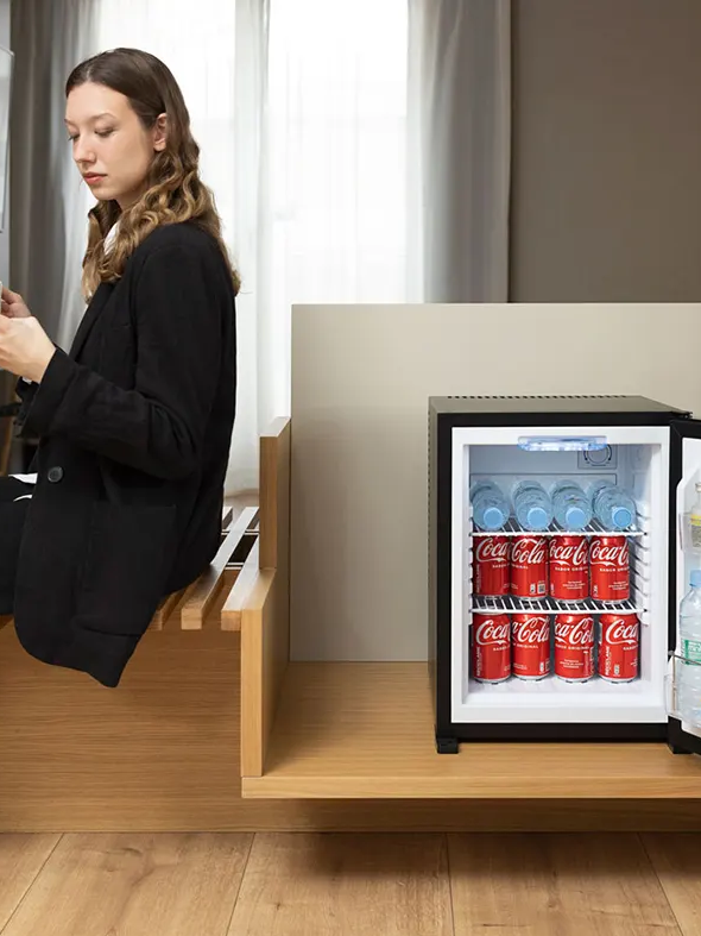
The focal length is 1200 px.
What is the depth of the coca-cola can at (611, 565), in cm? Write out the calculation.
Edge pixels: (609, 535), (610, 602)
Real size ≈ 12.0 cm
Apparent size = √((610 - 609)² + (602 - 535)²) = 67 px
Depth = focal length · real size / apparent size = 1200 · 12.0 / 67 = 214.9 cm
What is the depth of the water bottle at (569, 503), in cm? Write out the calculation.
Edge pixels: (570, 481), (570, 532)
Real size ≈ 9.2 cm
Apparent size = 532 - 481 = 51 px
Depth = focal length · real size / apparent size = 1200 · 9.2 / 51 = 216.5 cm
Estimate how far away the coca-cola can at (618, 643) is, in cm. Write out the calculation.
Edge pixels: (618, 614), (617, 682)
Real size ≈ 12.2 cm
Apparent size = √((618 - 617)² + (682 - 614)²) = 68 px
Depth = focal length · real size / apparent size = 1200 · 12.2 / 68 = 215.3 cm
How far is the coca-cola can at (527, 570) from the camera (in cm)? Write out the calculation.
Edge pixels: (529, 535), (529, 598)
Real size ≈ 11.2 cm
Apparent size = 598 - 535 = 63 px
Depth = focal length · real size / apparent size = 1200 · 11.2 / 63 = 213.3 cm
